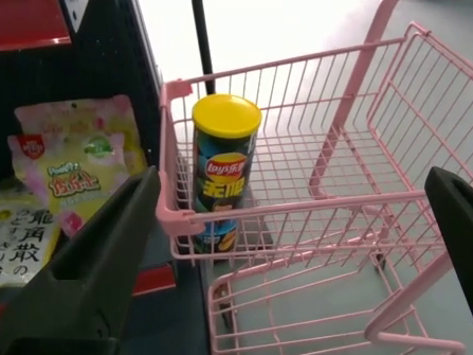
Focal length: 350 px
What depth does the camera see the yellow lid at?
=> About 327 mm.
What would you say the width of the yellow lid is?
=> About 64 mm.
